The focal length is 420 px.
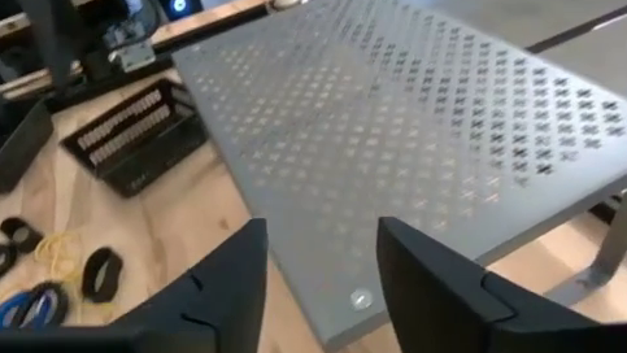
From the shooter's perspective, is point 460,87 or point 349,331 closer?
point 349,331

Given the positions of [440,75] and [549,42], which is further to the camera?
[549,42]

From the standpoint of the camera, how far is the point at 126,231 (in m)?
0.42

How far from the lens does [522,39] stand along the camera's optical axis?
202.7 cm

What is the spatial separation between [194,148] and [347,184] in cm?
30.5

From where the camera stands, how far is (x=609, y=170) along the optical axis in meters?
0.21

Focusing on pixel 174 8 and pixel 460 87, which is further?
pixel 174 8

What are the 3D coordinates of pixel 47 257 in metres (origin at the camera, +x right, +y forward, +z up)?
(-0.271, 0.415, -0.083)

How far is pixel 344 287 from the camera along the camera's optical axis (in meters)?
0.19

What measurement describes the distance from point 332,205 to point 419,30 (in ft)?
0.62

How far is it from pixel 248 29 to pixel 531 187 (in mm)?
290

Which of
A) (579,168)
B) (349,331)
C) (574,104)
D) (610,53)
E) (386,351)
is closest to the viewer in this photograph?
(349,331)

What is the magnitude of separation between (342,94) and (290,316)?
0.571 ft

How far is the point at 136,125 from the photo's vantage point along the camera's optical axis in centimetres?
51.9

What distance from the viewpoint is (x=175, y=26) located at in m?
0.74

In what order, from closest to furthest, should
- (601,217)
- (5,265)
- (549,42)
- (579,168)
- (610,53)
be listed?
(579,168)
(601,217)
(5,265)
(610,53)
(549,42)

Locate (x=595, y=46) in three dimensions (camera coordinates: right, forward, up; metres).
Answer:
(1.244, 1.911, 0.577)

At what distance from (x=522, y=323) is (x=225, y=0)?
3.25m

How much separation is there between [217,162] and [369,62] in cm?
23.0

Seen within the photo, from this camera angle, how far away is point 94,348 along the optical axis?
33mm

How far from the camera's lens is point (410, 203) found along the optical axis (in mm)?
217

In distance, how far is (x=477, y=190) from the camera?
0.21 meters

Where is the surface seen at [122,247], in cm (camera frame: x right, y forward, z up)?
(-18.9, 40.9, -7.0)
